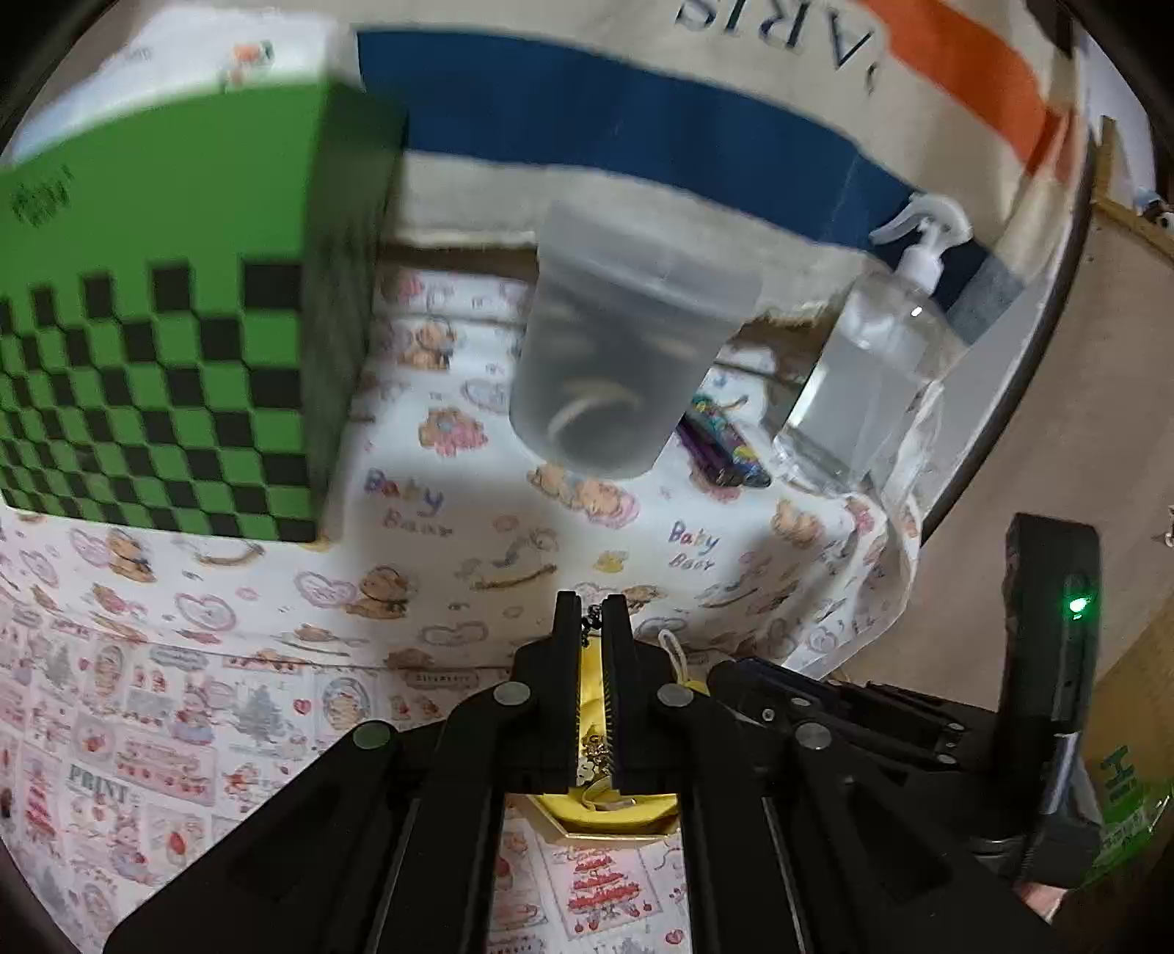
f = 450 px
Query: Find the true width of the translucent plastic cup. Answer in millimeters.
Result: about 79mm
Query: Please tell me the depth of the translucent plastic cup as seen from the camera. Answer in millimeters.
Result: about 160mm
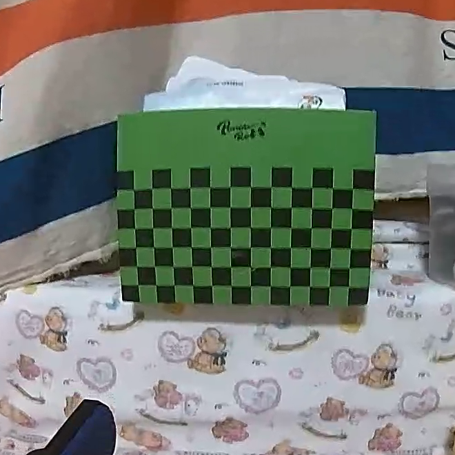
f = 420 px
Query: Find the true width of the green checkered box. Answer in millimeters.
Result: about 172mm
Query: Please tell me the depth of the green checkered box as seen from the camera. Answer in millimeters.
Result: about 267mm
